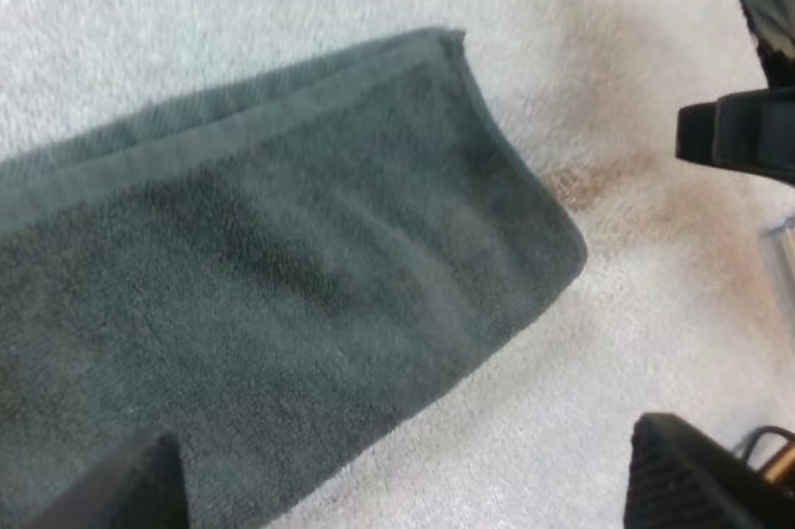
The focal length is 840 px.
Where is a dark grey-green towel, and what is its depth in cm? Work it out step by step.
Location: (264, 265)
Edge pixels: (153, 108), (297, 499)
Apparent span = sqrt((297 - 153)^2 + (499 - 108)^2) = 417 px
Physical span: about 15.5 cm
Distance = focal length * physical span / apparent span = 840 * 15.5 / 417 = 31.2 cm
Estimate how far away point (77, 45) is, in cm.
29.9
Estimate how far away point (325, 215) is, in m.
0.351
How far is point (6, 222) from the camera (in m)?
0.272
